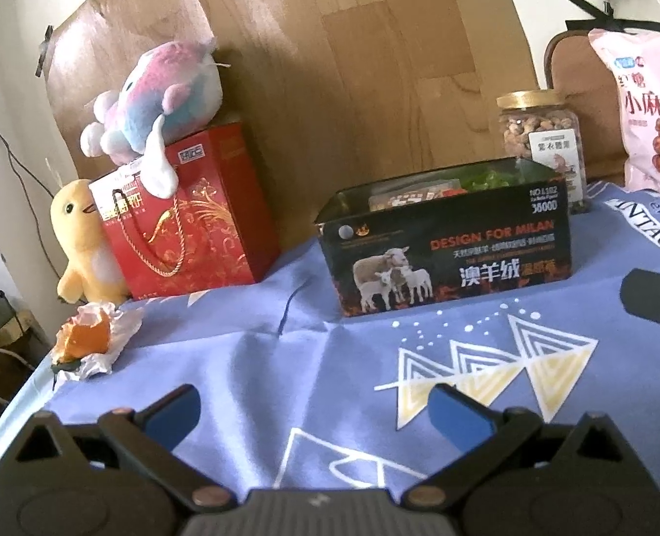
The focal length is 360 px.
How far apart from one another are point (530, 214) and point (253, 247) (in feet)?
1.047

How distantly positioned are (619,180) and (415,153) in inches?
12.67

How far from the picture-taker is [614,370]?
0.525 feet

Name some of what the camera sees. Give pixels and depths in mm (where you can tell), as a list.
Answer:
- red gift bag (188, 217): 414 mm
- plush toy (154, 109): 340 mm
- yellow plush duck (83, 246): 443 mm
- clear nut jar (542, 134)
- black open box (451, 256): 265 mm
- pink snack bag (656, 109)

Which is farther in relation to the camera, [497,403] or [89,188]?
[89,188]

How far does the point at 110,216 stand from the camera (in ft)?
1.411

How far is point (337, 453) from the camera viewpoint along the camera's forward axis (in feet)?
0.591

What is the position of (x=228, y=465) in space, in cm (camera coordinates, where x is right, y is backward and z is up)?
(-6.1, -18.9, -11.7)

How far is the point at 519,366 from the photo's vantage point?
194 millimetres

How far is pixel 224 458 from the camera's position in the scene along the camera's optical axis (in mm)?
194

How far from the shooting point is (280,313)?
333mm

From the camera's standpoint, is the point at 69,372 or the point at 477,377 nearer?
the point at 477,377

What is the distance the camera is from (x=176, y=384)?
0.277 m

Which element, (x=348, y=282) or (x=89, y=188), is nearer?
(x=348, y=282)

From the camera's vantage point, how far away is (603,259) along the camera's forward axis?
0.850ft

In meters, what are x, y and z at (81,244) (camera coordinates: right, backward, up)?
(-0.361, -0.441, 0.043)

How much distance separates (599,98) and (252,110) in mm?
494

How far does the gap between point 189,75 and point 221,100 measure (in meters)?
0.070
